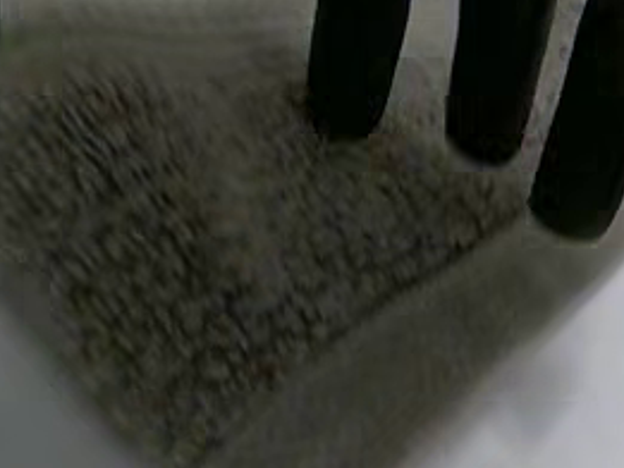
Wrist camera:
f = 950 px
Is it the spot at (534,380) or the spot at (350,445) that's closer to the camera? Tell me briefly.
Looks like the spot at (350,445).

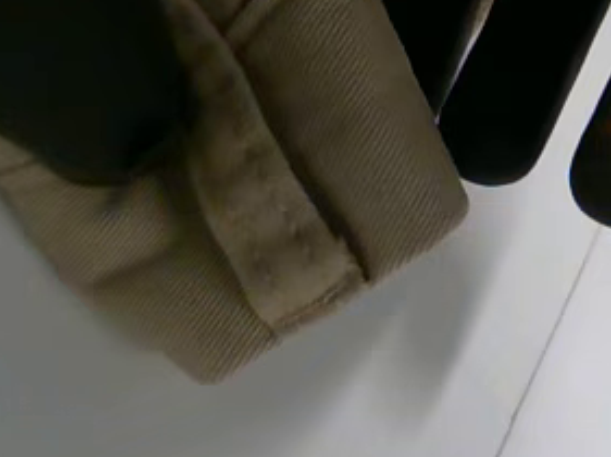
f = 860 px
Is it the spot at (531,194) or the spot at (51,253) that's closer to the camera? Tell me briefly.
Looks like the spot at (51,253).

